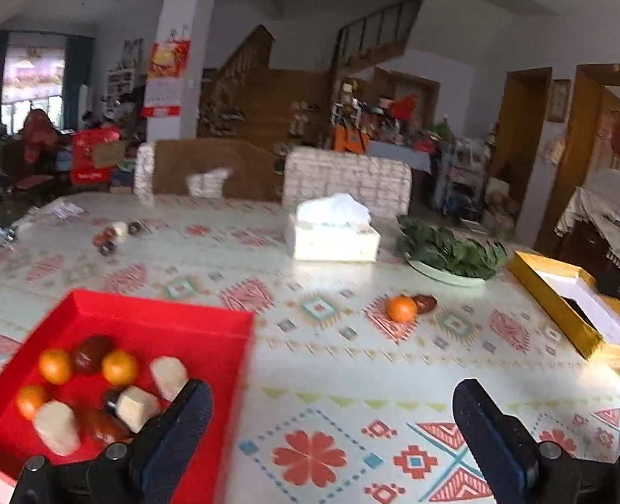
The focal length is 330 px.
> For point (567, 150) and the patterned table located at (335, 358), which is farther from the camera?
point (567, 150)
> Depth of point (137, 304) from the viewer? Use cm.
32 cm
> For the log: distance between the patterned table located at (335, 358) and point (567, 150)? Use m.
3.06 m
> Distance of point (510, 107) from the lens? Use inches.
125 in
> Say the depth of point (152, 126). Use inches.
94 in
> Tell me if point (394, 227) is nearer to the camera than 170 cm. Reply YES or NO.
YES
